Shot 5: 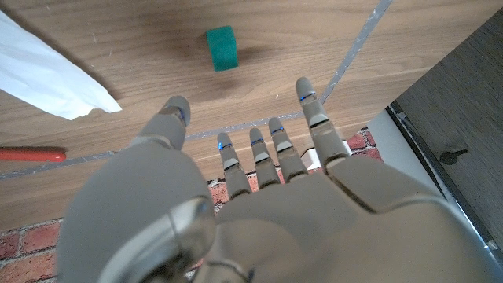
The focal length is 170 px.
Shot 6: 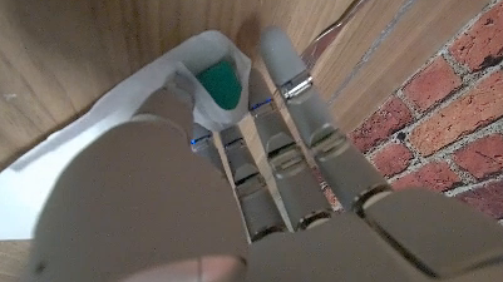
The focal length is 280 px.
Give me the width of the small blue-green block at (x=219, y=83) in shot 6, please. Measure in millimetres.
15 millimeters.

